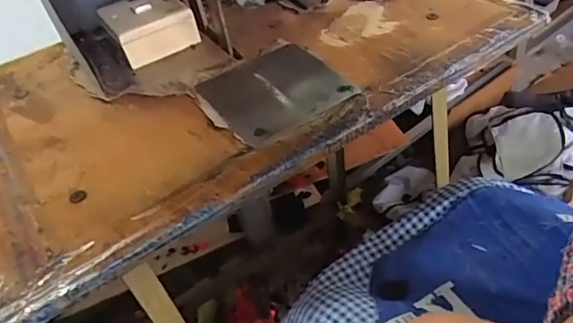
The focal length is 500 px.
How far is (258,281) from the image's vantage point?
115.2 cm

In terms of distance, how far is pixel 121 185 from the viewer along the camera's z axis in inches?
17.99

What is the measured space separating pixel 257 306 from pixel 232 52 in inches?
29.11

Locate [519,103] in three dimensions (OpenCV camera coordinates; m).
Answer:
(0.726, -0.182, 1.486)

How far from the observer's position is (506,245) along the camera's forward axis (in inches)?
18.28

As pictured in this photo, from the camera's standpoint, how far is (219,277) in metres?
1.11

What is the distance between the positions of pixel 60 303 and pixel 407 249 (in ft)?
1.02

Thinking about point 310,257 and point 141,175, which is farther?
point 310,257

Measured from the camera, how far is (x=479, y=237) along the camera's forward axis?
478 millimetres

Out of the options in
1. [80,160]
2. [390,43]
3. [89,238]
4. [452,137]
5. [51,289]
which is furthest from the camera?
[452,137]

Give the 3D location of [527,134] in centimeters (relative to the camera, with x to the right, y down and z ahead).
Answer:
(61.9, -7.1, 122.0)

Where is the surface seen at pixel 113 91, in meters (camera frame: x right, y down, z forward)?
(-0.181, -0.074, 0.561)

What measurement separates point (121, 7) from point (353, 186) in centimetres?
75.7

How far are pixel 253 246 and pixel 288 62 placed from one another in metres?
0.58

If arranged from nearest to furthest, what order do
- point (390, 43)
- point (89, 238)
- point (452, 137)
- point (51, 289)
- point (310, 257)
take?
point (51, 289)
point (89, 238)
point (390, 43)
point (310, 257)
point (452, 137)

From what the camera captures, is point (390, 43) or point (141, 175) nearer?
point (141, 175)

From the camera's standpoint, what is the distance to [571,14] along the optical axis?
1.68 m

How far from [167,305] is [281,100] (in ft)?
0.80

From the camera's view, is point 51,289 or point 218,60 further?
point 218,60

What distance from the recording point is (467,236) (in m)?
0.48

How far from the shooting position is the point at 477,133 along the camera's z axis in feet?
4.66

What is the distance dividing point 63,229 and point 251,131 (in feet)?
0.57

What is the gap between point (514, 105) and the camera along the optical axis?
1.48 metres
